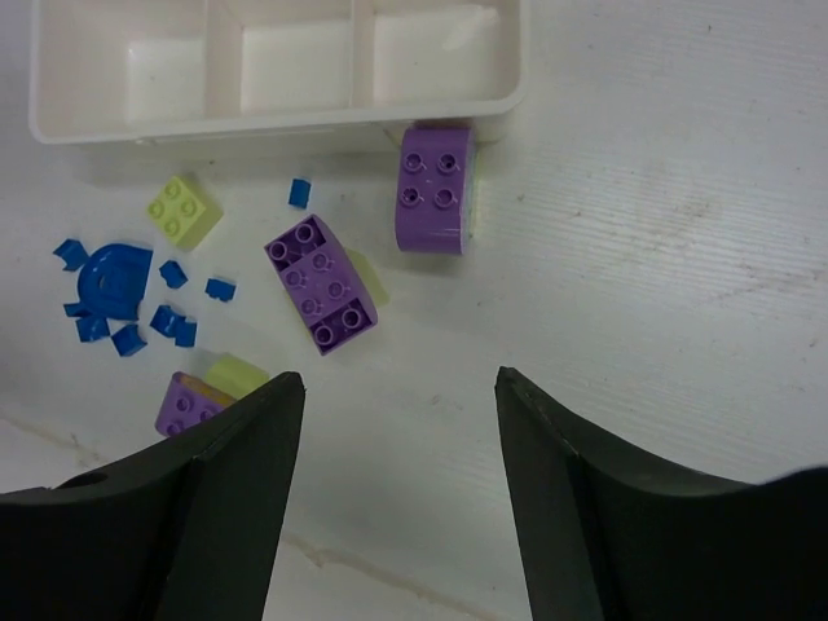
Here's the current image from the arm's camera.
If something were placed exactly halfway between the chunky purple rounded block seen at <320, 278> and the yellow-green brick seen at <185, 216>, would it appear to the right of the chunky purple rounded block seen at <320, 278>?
no
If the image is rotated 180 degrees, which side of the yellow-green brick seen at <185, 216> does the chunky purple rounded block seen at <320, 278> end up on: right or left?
left
